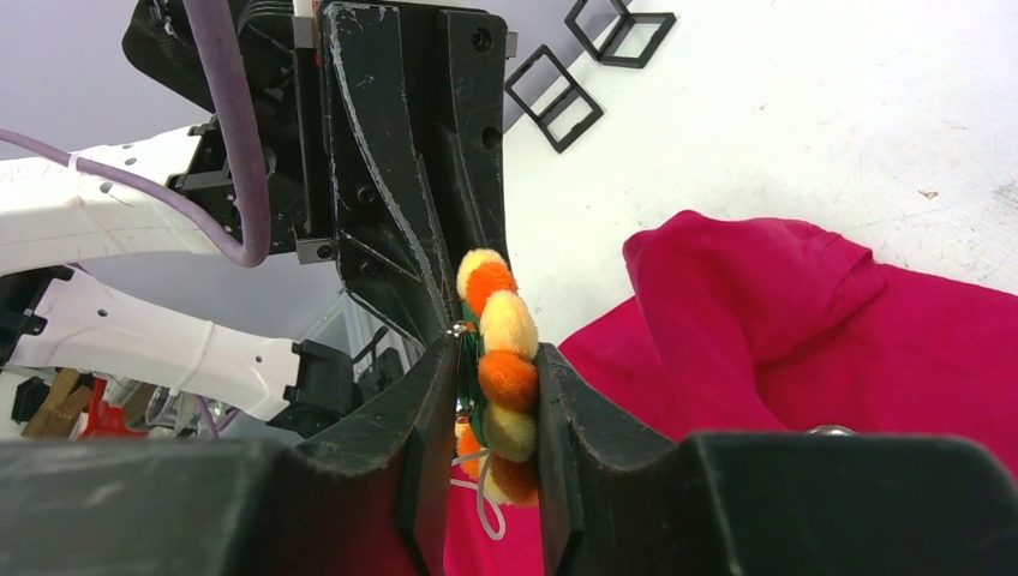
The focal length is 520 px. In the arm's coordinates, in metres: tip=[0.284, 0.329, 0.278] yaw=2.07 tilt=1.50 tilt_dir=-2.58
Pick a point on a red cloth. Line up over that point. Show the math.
Red cloth: pixel (776, 335)
Going straight down, the gripper lands at: (770, 507)
Offset right in the image ≈ 0.040 m
Offset up in the image ≈ 0.088 m
Image right, in the arm's axes = (cos(yaw), sin(yaw)) = (cos(2.07), sin(2.07)) = (-0.479, 0.878)
Image up, in the arm's axes = (-sin(yaw), cos(yaw)) = (-0.878, -0.479)
Move = offset right × image right + offset up × image up = 0.040 × (-0.479, 0.878) + 0.088 × (-0.878, -0.479) = (-0.096, -0.007) m
Target = tip + move = (0.284, 0.329) + (-0.096, -0.007) = (0.188, 0.322) m
Distance to move = √((-0.096)² + (-0.007)²) = 0.096 m
Lined up before moving (within 0.02 m)? 0.096 ≥ 0.02, so no
